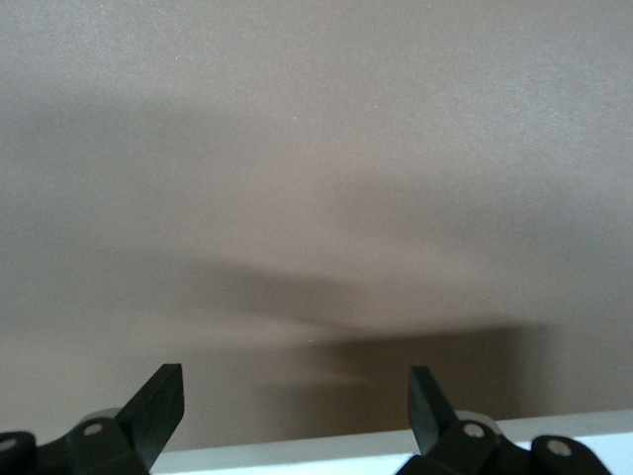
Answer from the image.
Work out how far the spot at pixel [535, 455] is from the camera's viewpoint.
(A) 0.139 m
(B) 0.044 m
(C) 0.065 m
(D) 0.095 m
D

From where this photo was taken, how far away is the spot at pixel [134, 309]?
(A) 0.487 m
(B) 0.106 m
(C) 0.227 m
C

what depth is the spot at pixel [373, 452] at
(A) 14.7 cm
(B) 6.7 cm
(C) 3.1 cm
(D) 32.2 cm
A

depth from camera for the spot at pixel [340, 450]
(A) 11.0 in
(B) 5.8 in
B

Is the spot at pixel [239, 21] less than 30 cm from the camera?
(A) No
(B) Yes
B

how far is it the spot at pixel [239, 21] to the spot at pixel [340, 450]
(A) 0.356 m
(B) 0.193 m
B

